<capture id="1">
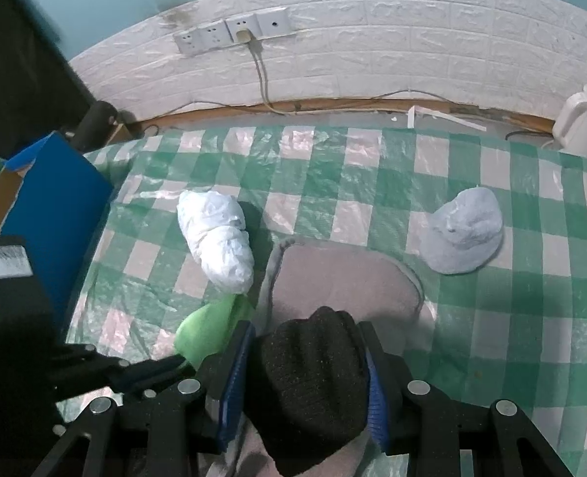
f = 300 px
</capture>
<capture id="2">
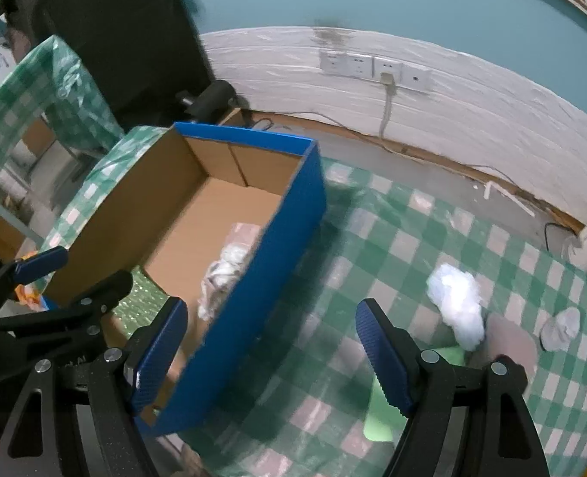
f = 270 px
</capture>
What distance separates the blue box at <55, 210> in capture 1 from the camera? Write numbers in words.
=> twenty-five centimetres
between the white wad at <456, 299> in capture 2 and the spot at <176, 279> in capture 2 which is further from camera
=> the spot at <176, 279> in capture 2
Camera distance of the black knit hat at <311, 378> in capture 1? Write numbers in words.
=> ten centimetres
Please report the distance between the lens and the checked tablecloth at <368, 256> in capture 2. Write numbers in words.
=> twenty-nine centimetres
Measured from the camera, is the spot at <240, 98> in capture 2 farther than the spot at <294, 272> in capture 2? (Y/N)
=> Y
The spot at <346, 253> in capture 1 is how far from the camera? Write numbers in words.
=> twenty-two centimetres
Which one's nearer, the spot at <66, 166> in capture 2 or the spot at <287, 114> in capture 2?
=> the spot at <287, 114> in capture 2
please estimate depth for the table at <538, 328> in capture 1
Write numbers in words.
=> seventeen centimetres
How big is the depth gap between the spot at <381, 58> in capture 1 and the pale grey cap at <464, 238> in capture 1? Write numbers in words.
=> forty-nine centimetres
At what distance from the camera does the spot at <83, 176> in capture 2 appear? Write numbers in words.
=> one hundred sixteen centimetres
